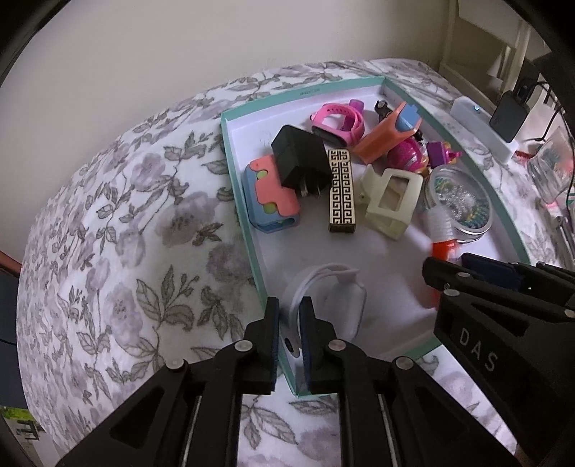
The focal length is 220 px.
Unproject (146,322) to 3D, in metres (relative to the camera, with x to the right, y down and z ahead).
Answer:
(-0.136, 0.073, 0.174)

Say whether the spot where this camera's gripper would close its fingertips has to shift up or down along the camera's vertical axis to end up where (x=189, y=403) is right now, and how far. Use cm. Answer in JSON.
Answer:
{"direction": "down", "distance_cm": 1.9}

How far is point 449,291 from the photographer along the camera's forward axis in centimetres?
8.7

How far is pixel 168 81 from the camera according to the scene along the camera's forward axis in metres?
0.273

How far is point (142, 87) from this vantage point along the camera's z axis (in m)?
0.262

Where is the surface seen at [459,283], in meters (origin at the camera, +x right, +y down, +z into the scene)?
(0.093, 0.020, 0.092)

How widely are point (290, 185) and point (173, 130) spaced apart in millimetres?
244

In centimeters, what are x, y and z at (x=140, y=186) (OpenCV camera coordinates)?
(-19.7, -8.1, 24.3)

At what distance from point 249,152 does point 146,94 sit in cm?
29.9

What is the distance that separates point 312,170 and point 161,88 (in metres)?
0.363

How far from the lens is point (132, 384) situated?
0.151 metres

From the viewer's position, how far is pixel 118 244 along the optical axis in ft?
0.711

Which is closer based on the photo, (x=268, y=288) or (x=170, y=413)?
(x=170, y=413)

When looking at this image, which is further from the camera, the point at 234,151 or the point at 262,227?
the point at 234,151

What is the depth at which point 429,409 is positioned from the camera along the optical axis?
0.045 metres

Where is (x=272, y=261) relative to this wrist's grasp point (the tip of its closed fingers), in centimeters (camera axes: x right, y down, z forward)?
(-1.1, -2.3, 3.9)

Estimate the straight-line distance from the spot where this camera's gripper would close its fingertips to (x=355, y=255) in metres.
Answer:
0.065

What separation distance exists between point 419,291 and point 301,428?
135 millimetres

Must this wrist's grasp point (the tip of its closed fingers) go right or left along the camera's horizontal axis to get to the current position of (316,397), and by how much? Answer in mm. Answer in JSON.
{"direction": "right", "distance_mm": 22}

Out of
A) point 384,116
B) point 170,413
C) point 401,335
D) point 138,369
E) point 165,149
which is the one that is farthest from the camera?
point 165,149

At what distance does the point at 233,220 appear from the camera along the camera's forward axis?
0.192 metres

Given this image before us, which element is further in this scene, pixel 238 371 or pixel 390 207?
pixel 390 207

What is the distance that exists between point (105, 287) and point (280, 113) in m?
0.297

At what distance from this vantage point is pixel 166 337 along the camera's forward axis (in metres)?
0.165

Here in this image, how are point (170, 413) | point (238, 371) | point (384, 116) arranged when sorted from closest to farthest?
1. point (170, 413)
2. point (238, 371)
3. point (384, 116)

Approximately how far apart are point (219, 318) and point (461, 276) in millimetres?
170

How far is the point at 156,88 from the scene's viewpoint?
275 millimetres
